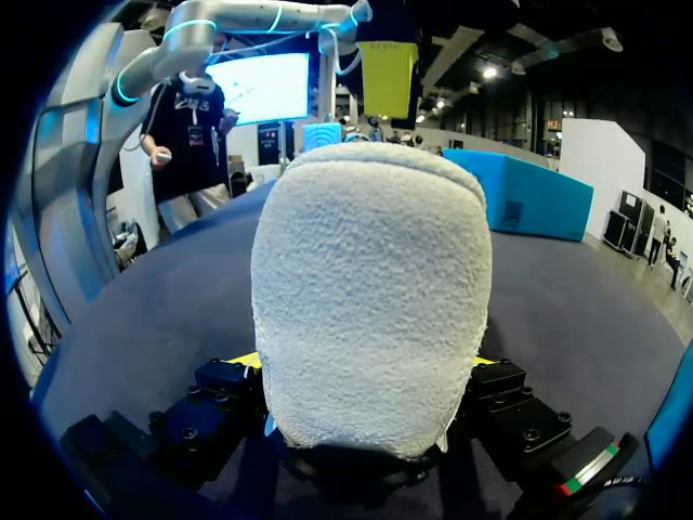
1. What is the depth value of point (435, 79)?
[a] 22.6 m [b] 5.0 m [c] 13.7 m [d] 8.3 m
[b]
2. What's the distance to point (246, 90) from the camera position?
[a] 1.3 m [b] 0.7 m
[a]
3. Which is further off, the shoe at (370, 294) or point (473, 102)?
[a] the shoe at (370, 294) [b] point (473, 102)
[b]
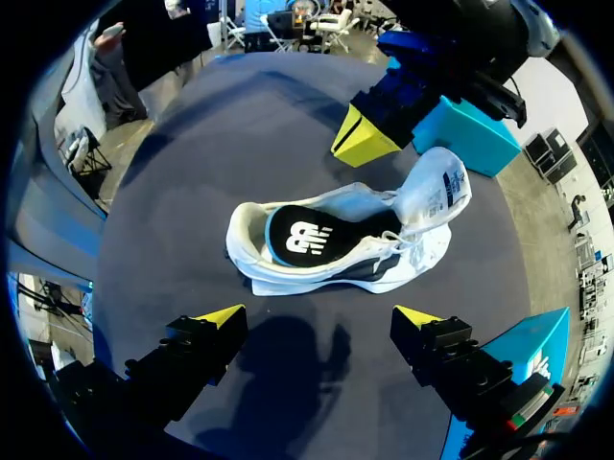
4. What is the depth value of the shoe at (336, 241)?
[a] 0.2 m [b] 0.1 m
[a]
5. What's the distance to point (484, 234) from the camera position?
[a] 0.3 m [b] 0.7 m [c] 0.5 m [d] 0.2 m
[a]
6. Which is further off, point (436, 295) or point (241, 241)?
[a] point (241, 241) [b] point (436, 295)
[b]
